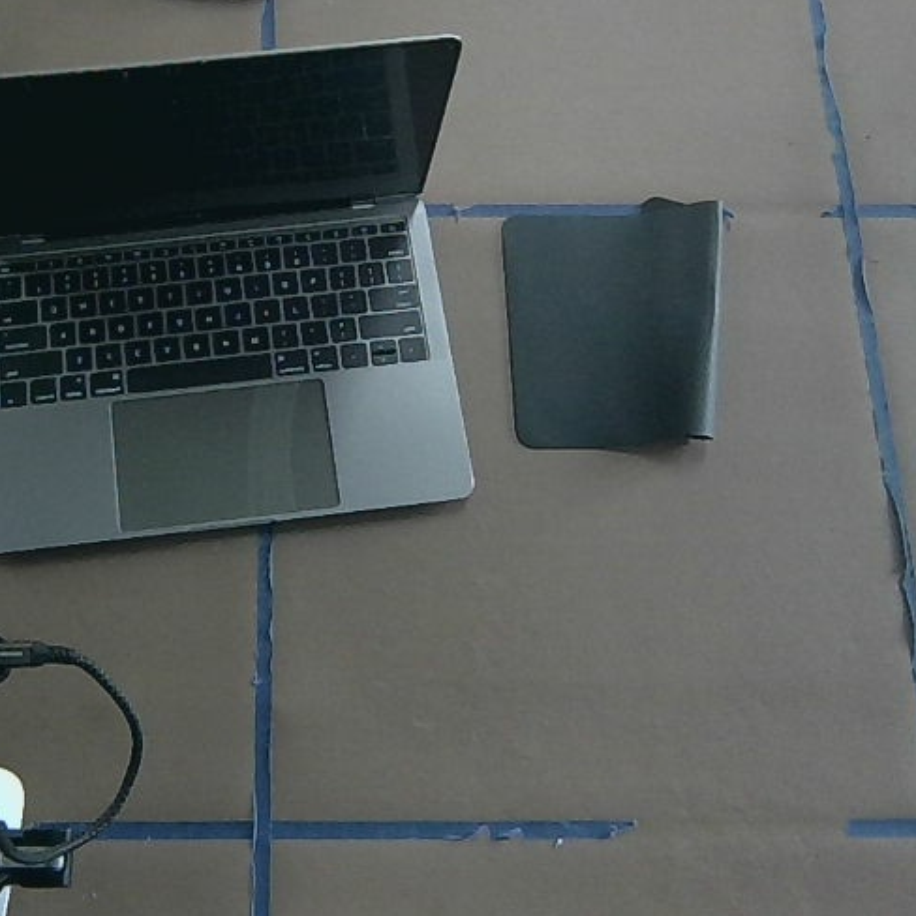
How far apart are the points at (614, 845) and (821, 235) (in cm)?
42.8
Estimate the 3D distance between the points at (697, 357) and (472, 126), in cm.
22.6
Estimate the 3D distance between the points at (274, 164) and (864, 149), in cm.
41.6
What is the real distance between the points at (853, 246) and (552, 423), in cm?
24.8
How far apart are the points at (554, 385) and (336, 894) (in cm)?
34.1
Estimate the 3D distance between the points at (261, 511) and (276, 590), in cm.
4.9
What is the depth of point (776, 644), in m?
0.80
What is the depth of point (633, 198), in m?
0.90
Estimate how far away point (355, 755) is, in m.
0.77
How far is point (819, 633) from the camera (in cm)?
79.6
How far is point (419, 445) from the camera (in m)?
0.83
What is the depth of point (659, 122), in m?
0.93
